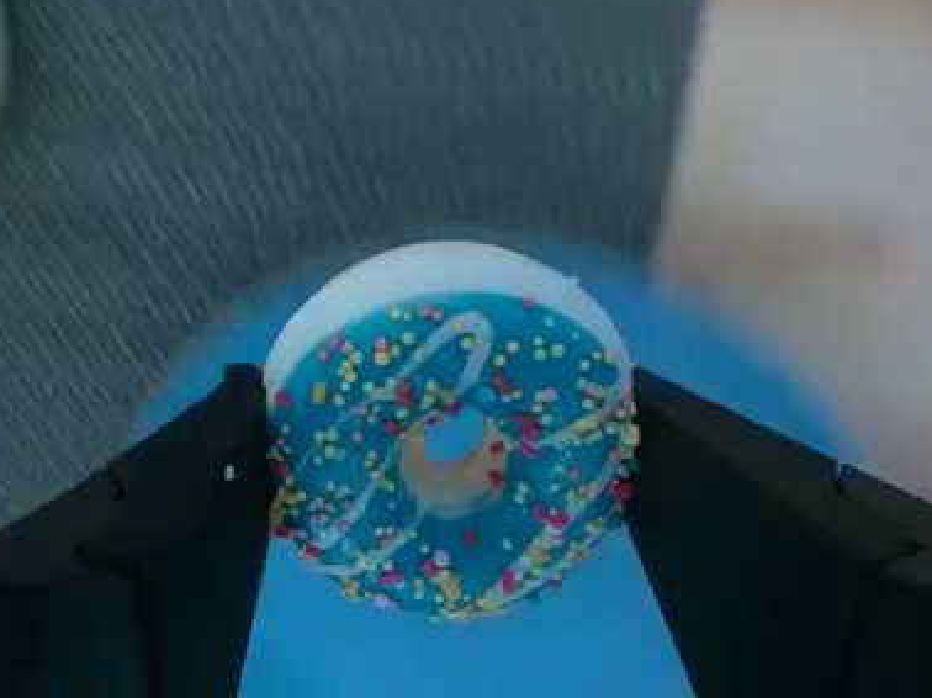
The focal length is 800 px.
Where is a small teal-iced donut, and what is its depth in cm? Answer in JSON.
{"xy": [449, 405], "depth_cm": 8.9}
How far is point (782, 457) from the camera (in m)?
0.08
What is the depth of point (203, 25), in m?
0.21
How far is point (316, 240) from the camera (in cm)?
21.6
